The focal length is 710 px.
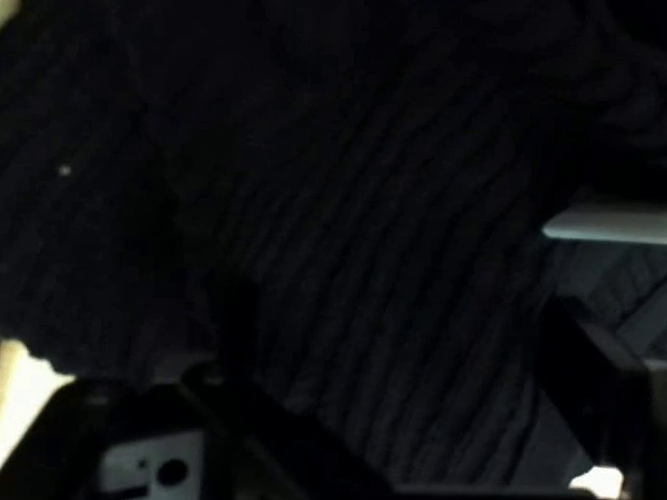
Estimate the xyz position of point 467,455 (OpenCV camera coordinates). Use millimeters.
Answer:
(31, 47, 165)

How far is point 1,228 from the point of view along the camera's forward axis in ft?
0.443

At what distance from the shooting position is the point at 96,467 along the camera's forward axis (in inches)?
3.78

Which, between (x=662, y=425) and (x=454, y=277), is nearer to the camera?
(x=662, y=425)

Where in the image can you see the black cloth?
(373, 164)

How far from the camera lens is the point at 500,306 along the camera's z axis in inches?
6.42

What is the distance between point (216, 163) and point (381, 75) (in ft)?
0.133

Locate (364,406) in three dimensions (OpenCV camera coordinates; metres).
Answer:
(0.007, 0.035, 0.160)

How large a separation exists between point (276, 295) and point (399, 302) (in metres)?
0.028

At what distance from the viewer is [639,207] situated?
0.163 m

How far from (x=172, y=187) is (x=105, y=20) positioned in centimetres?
3.5

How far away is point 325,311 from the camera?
0.513ft

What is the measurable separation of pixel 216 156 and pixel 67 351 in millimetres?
52

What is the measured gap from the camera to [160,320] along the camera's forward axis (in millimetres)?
148

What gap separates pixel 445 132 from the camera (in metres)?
0.157

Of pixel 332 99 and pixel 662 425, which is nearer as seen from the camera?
pixel 662 425

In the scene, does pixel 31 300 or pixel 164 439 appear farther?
pixel 31 300

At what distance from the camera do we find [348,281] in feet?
0.516
